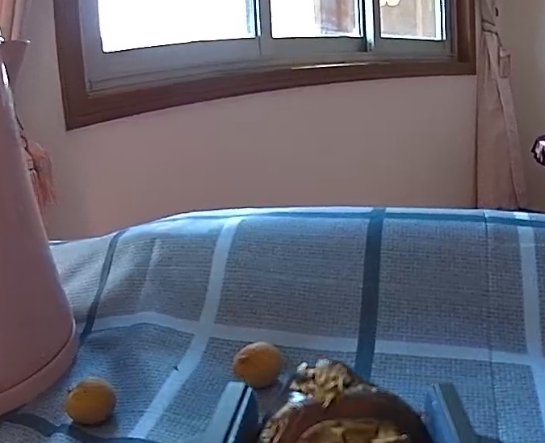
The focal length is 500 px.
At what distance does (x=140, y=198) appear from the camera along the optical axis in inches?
45.49

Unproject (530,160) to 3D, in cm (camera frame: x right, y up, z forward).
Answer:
(129.8, 34.0, 226.0)

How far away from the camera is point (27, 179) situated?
296mm

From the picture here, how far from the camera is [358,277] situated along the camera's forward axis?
12.37 inches

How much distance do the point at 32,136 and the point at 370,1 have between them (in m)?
1.263

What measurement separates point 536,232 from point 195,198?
1.037 metres

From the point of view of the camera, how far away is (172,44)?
1193 mm

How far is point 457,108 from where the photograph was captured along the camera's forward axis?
2.073 metres

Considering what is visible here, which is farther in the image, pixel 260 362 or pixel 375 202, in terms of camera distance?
pixel 375 202

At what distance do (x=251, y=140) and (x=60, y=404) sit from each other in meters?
1.136

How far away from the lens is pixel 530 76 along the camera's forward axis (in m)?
2.193

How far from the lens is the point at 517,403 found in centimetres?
22.3

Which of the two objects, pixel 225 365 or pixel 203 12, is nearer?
pixel 225 365

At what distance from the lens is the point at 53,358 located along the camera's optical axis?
293 mm

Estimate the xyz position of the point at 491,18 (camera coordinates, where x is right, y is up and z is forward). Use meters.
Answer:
(0.987, 0.982, 2.023)

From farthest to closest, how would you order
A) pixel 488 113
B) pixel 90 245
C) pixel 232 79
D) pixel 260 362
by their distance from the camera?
pixel 488 113
pixel 232 79
pixel 90 245
pixel 260 362

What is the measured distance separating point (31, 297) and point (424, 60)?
190.3 centimetres

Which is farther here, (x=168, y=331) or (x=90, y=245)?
(x=90, y=245)

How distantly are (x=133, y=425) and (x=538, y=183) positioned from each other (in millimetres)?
2481

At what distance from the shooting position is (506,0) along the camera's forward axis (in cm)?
215.3

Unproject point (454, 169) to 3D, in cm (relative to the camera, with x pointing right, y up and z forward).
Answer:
(82.2, 25.1, 213.6)

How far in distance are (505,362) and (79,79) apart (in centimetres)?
100.4

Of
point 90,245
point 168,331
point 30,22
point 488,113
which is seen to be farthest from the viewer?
point 488,113
